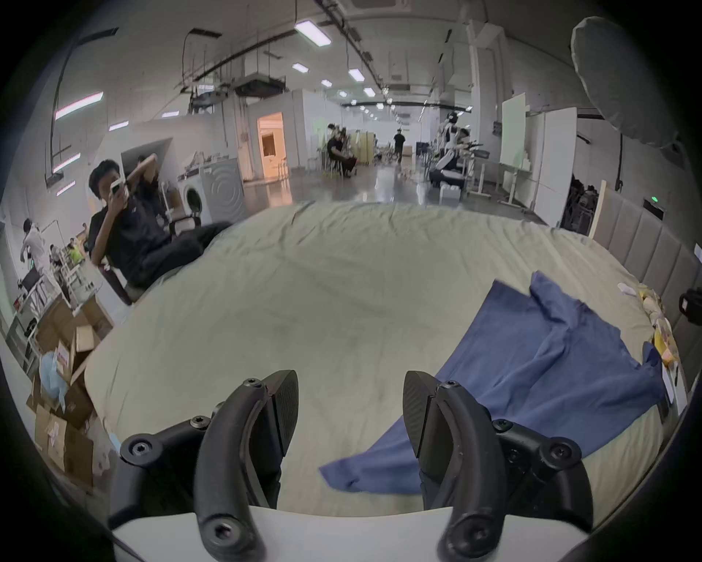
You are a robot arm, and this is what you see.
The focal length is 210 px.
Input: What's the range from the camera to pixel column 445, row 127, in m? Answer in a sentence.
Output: Along the camera's viewing axis, pixel column 445, row 127 is 2.87 metres out.
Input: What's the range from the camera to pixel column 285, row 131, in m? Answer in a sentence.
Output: Along the camera's viewing axis, pixel column 285, row 131 is 5.49 metres out.
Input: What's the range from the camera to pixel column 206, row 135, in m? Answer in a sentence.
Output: Along the camera's viewing axis, pixel column 206, row 135 is 4.67 metres out.
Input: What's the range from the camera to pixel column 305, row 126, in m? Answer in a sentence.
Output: Along the camera's viewing axis, pixel column 305, row 126 is 5.32 metres out.
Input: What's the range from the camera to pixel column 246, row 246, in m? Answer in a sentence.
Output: Along the camera's viewing axis, pixel column 246, row 246 is 0.62 metres out.
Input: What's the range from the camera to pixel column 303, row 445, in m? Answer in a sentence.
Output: Along the camera's viewing axis, pixel column 303, row 445 is 0.19 metres out.
